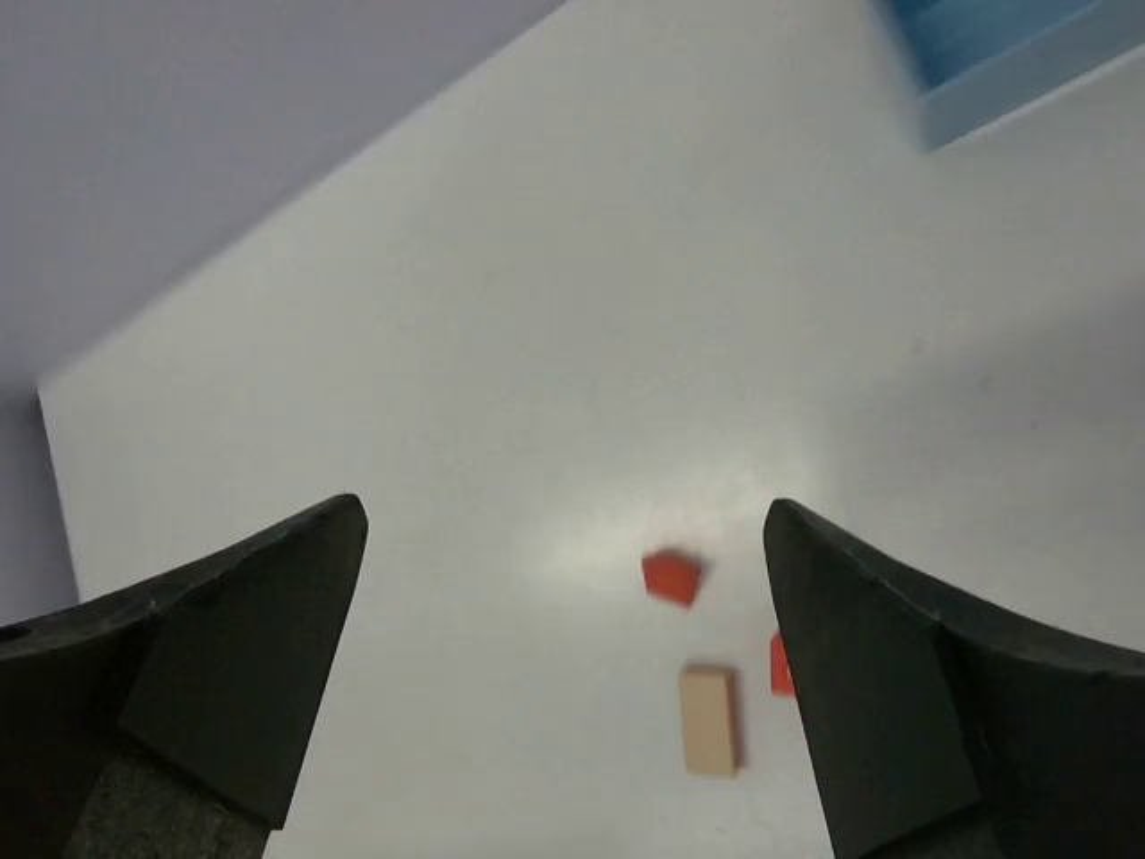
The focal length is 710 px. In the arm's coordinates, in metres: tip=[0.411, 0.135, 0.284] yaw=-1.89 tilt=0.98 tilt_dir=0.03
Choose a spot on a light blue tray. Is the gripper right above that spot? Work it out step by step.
Light blue tray: at (992, 79)
Going straight down, the gripper lands at: (805, 470)
Gap right in the picture: about 0.092 m
Gap up in the picture: about 0.178 m
Picture right, in the arm's axes = (cos(yaw), sin(yaw)) = (cos(-1.89), sin(-1.89)) = (-0.314, -0.949)
Picture up, in the arm's axes = (-sin(yaw), cos(yaw)) = (0.949, -0.314)
Move = gap right * picture right + gap up * picture up = 0.092 * (-0.314, -0.949) + 0.178 * (0.949, -0.314) = (0.140, -0.143) m
Target = tip + move = (0.411, 0.135) + (0.140, -0.143) = (0.551, -0.008) m
Distance to move = sqrt(0.140^2 + (-0.143)^2) = 0.200 m
Lined up (within 0.02 m)? 0.200 >= 0.02, so no
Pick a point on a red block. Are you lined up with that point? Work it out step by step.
Red block: at (673, 573)
Going straight down, the gripper lands at: (805, 470)
Gap right in the picture: about -0.070 m
Gap up in the picture: about -0.059 m
Picture right, in the arm's axes = (cos(yaw), sin(yaw)) = (cos(-1.89), sin(-1.89)) = (-0.314, -0.949)
Picture up, in the arm's axes = (-sin(yaw), cos(yaw)) = (0.949, -0.314)
Move = gap right * picture right + gap up * picture up = -0.070 * (-0.314, -0.949) + (-0.059) * (0.949, -0.314) = (-0.034, 0.085) m
Target = tip + move = (0.411, 0.135) + (-0.034, 0.085) = (0.377, 0.220) m
Distance to move = sqrt((-0.034)^2 + 0.085^2) = 0.092 m
Lined up (within 0.02 m)? 0.092 >= 0.02, so no
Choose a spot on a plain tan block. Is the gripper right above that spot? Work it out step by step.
Plain tan block: at (709, 711)
Going straight down, the gripper lands at: (805, 470)
Gap right in the picture: about -0.051 m
Gap up in the picture: about -0.138 m
Picture right, in the arm's axes = (cos(yaw), sin(yaw)) = (cos(-1.89), sin(-1.89)) = (-0.314, -0.949)
Picture up, in the arm's axes = (-sin(yaw), cos(yaw)) = (0.949, -0.314)
Move = gap right * picture right + gap up * picture up = -0.051 * (-0.314, -0.949) + (-0.138) * (0.949, -0.314) = (-0.115, 0.092) m
Target = tip + move = (0.411, 0.135) + (-0.115, 0.092) = (0.296, 0.227) m
Distance to move = sqrt((-0.115)^2 + 0.092^2) = 0.147 m
Lined up (within 0.02 m)? 0.147 >= 0.02, so no
